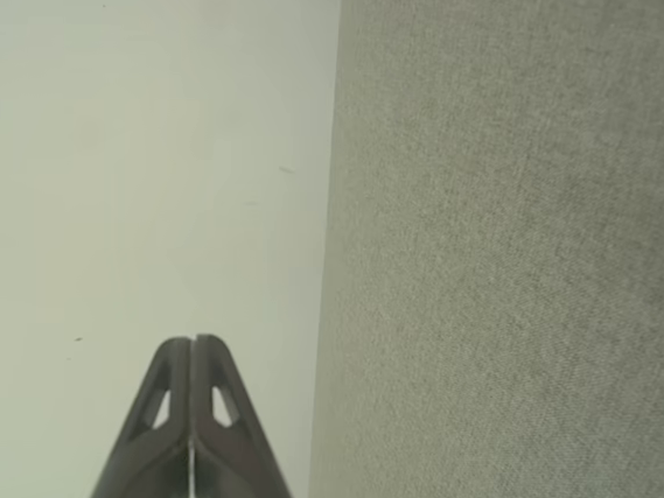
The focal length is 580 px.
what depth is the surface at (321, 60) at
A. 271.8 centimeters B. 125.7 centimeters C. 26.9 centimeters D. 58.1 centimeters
D. 58.1 centimeters

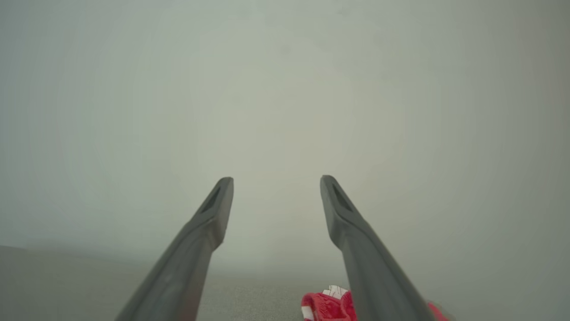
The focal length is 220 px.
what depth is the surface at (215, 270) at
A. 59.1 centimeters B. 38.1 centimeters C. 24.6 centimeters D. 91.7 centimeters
A. 59.1 centimeters

